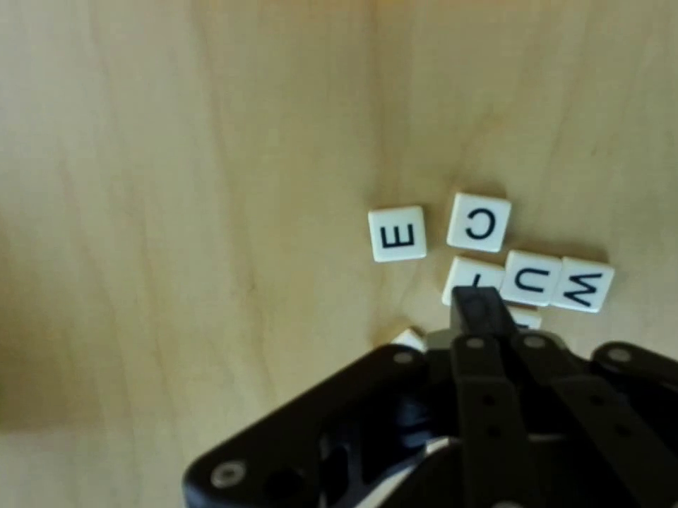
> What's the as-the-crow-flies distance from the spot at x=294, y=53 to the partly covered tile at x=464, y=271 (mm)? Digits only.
91
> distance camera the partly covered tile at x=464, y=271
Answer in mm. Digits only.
180
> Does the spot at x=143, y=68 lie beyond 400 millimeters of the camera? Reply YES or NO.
NO
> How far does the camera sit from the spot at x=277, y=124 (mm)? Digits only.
170
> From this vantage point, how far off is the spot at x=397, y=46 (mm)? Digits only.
157
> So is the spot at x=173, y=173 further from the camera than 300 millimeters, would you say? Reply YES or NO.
NO
